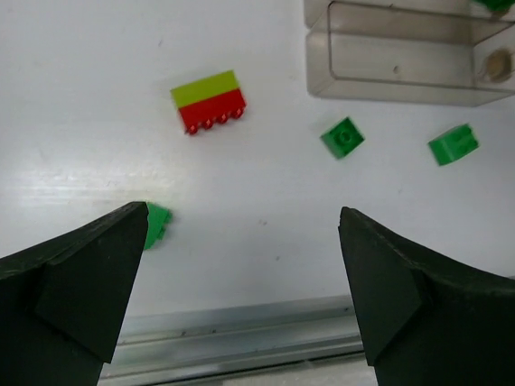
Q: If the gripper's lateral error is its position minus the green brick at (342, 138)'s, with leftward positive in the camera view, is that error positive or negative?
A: positive
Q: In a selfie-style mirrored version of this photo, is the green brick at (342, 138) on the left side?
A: yes
